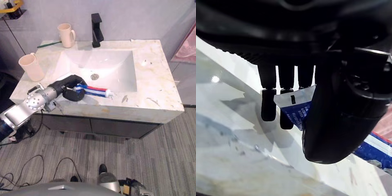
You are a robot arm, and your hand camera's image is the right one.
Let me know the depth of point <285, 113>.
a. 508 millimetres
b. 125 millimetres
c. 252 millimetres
b
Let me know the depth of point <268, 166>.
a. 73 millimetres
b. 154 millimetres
b
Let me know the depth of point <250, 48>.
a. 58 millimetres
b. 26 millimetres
a
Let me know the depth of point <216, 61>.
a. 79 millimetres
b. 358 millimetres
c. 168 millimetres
c
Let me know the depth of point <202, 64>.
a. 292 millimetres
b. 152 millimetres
b
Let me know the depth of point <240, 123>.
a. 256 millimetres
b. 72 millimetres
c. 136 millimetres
c
